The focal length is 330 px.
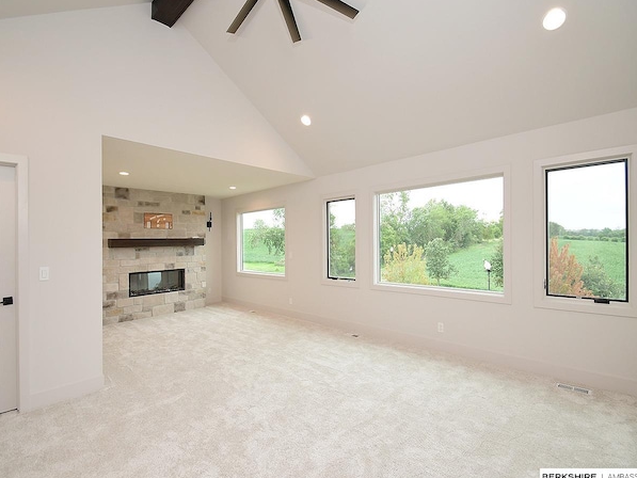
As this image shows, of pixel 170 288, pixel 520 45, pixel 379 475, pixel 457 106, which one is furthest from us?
pixel 170 288

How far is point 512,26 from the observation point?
8.59 feet

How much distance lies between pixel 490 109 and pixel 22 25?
431 cm

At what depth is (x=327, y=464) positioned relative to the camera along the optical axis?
6.60ft

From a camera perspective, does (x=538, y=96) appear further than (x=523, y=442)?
Yes

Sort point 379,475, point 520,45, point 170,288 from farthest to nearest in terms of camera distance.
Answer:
1. point 170,288
2. point 520,45
3. point 379,475

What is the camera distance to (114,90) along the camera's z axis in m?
3.29

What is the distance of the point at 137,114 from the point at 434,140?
333cm

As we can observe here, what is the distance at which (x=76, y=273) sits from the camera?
120 inches

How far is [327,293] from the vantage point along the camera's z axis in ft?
17.8

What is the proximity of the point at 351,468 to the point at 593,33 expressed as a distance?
3.54 meters

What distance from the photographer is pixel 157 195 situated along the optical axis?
6510 millimetres

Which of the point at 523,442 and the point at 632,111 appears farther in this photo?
the point at 632,111

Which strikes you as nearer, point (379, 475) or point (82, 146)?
point (379, 475)

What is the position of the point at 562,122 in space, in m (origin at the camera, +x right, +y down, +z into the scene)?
(2.38, -1.14, 3.21)

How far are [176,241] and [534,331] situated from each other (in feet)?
19.9

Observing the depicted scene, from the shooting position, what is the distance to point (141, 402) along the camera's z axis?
284cm

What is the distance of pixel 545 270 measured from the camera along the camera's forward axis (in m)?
3.34

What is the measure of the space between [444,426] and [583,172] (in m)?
2.76

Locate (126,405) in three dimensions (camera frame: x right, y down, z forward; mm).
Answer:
(-1638, 1426, 2796)

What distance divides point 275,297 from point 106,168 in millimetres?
3479

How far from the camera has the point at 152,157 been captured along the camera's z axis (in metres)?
4.02

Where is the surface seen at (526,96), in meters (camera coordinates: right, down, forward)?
(1.96, -1.34, 3.10)
